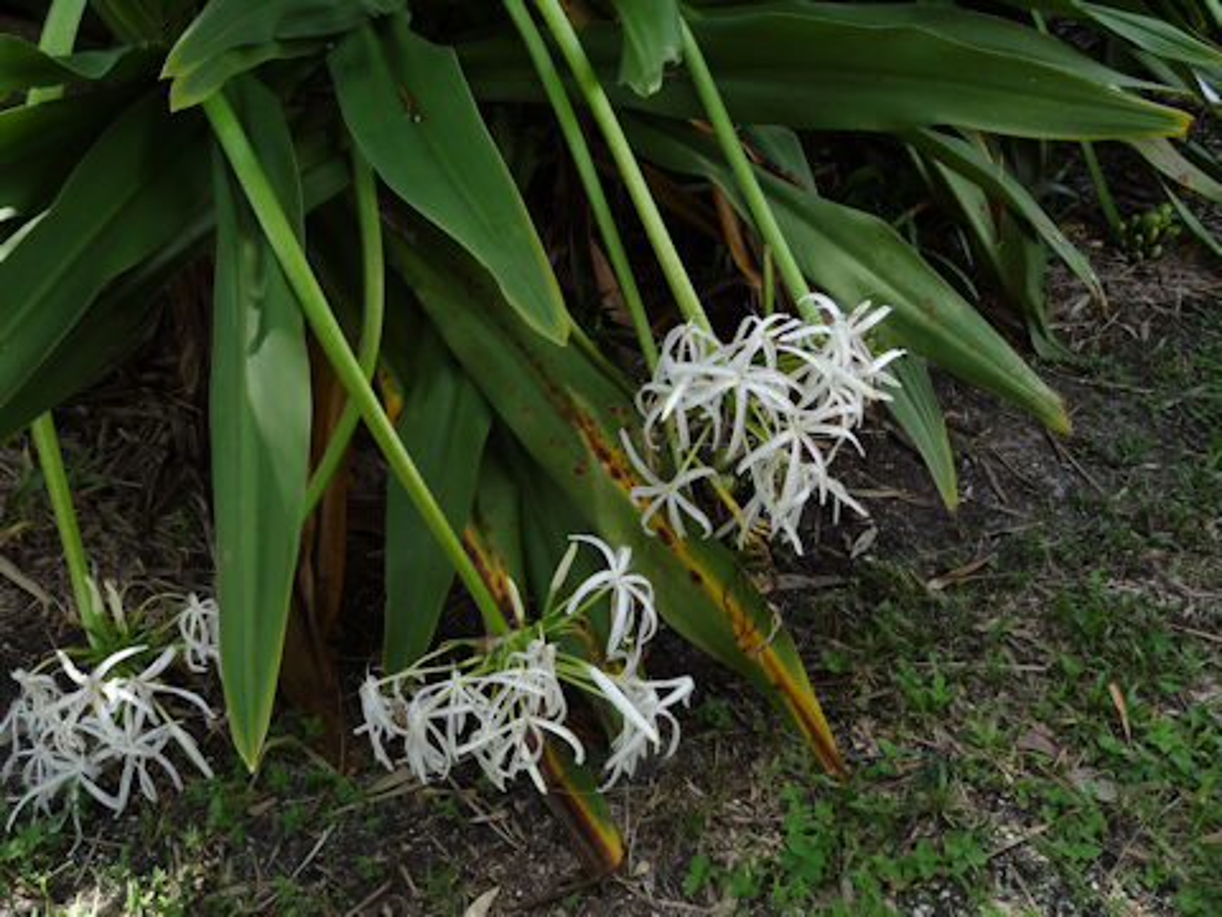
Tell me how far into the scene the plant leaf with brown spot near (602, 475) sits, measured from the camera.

1.704 m

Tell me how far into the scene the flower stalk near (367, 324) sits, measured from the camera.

1.590 m

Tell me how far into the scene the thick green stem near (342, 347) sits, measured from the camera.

1.463 m

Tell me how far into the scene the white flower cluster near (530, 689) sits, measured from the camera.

1.387 m

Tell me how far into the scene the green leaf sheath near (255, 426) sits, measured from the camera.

1.487 m

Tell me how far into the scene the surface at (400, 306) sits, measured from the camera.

1.849 m

